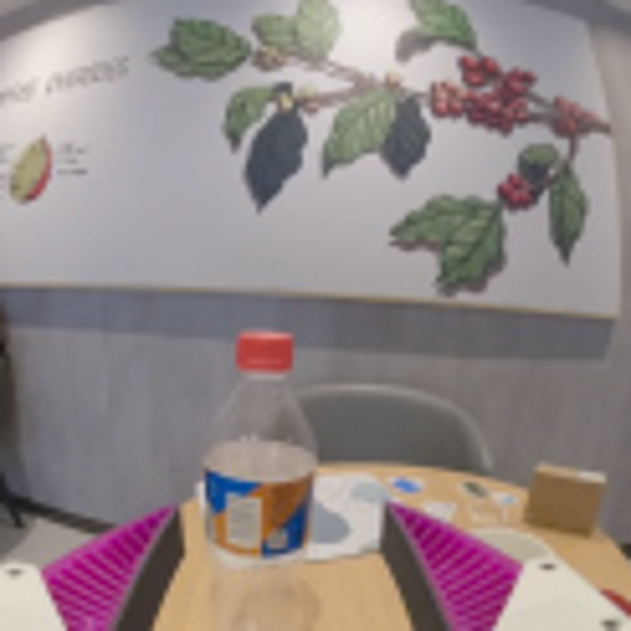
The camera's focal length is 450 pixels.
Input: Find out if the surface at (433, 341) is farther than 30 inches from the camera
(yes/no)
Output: yes
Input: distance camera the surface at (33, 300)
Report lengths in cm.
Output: Approximately 152.5 centimetres.
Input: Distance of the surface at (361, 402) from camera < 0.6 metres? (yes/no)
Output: no
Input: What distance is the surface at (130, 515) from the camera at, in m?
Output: About 1.566 metres.
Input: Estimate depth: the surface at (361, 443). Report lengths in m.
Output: It's roughly 1.269 metres from the lens.
